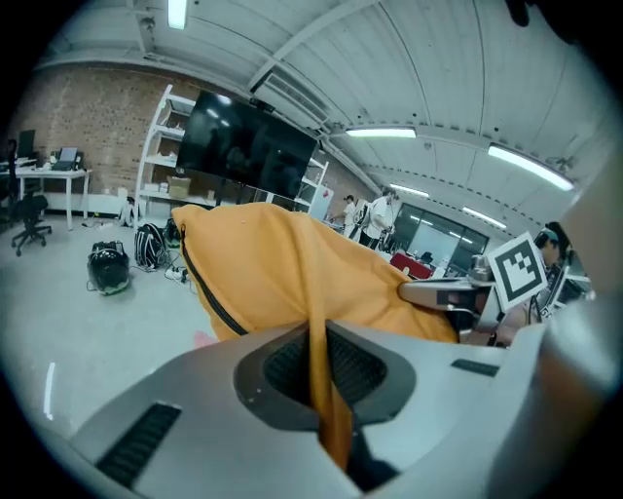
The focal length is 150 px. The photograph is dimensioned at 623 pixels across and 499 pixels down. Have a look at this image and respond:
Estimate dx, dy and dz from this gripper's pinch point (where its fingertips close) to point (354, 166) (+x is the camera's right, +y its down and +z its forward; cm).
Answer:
(110.8, -233.6, 354.8)

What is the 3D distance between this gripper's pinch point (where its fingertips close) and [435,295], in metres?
0.15

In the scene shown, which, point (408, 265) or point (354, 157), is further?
point (354, 157)

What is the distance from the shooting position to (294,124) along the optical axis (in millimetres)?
2442

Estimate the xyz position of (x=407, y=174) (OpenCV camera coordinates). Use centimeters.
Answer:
(251.8, -200.9, 334.7)

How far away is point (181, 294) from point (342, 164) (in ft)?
14.54

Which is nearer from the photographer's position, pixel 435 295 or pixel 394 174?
pixel 435 295

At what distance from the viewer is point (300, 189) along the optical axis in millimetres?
3291

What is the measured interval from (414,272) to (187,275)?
3.56m

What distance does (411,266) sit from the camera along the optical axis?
2.66 metres

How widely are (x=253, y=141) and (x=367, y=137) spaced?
268.7cm

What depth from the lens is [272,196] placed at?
2364 millimetres

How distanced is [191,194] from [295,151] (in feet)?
5.60

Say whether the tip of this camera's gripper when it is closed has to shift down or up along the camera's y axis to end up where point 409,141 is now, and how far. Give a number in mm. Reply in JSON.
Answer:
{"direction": "up", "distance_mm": 2056}

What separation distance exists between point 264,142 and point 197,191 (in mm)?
1625

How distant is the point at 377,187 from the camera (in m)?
4.63

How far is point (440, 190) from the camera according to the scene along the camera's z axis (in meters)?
2.79

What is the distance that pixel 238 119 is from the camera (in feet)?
3.07

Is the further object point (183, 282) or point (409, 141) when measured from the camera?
point (409, 141)

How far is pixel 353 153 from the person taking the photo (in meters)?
3.65

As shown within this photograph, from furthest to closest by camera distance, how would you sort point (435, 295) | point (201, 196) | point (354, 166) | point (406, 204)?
point (406, 204), point (354, 166), point (201, 196), point (435, 295)

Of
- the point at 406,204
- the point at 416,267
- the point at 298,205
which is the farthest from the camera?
the point at 406,204

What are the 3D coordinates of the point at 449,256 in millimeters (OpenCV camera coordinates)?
(4255, 240, 3680)

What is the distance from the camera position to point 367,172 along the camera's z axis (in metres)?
4.07

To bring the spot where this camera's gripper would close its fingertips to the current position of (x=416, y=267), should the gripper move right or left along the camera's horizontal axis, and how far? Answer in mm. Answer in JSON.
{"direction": "right", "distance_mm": 2032}

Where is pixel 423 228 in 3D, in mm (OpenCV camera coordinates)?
(3677, -693, 4250)

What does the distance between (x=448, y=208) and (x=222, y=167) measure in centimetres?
579.7
